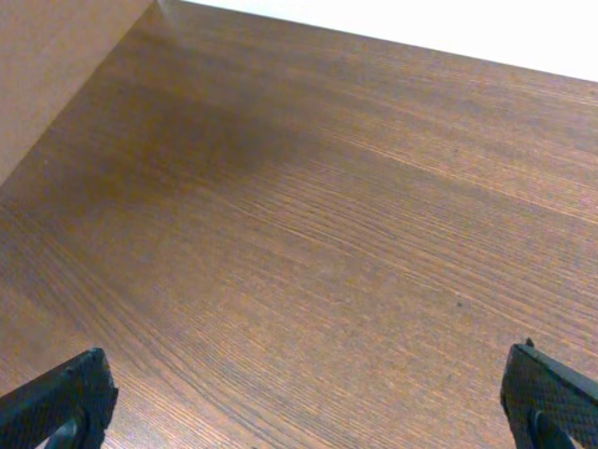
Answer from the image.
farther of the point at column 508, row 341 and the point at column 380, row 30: the point at column 380, row 30
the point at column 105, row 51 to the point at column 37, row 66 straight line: 97 millimeters
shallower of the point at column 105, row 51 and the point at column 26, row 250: the point at column 26, row 250
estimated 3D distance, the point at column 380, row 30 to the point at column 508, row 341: 358 millimeters
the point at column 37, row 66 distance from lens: 495 millimeters
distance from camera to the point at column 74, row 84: 541 millimeters
